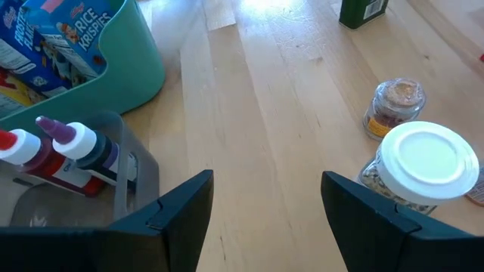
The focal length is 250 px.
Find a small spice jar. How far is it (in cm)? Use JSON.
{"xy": [393, 106], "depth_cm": 20.6}
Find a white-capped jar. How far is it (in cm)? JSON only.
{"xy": [423, 163], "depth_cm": 12.6}
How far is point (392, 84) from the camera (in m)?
0.211
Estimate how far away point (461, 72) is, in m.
0.268
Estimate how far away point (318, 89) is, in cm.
29.1
